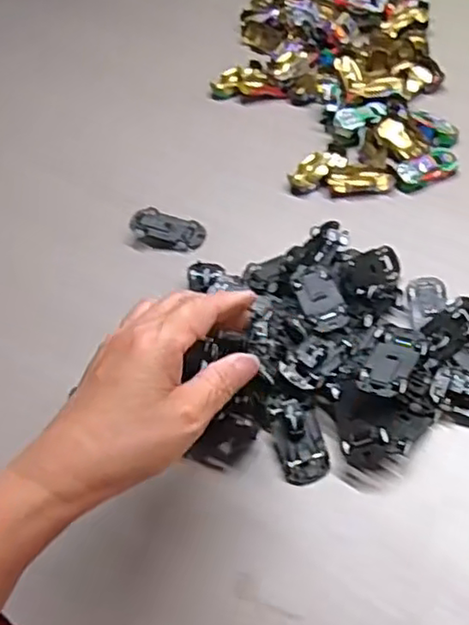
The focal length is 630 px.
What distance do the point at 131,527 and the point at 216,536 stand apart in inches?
2.15

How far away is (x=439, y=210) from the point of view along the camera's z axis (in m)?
0.561

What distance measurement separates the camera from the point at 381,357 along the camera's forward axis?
0.403 metres

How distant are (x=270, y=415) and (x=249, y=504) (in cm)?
6.0

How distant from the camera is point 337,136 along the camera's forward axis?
637 mm

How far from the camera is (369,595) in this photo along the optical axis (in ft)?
1.129

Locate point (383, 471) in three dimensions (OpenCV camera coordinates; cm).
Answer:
(9.9, 10.6, 39.3)

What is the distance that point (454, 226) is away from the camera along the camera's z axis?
1.779 ft

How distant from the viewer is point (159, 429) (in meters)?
0.312

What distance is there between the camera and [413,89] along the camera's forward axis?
67.4 centimetres

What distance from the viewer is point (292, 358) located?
0.429 m

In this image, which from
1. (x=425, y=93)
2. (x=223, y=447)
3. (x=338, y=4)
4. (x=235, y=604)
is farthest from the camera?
(x=338, y=4)

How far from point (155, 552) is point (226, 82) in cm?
54.2

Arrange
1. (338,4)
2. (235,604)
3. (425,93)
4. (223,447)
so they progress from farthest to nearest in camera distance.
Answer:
1. (338,4)
2. (425,93)
3. (223,447)
4. (235,604)

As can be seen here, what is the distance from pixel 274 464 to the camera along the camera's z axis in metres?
0.410

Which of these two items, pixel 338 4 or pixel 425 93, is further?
pixel 338 4

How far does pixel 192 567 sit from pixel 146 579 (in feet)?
0.091

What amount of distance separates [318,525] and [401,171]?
34.9 centimetres

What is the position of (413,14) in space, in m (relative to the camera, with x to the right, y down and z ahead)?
(0.225, -0.362, 0.770)

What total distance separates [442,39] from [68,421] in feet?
2.171

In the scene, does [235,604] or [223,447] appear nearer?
[235,604]

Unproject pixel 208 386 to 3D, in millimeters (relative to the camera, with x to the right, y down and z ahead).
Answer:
(-11, 41, 343)
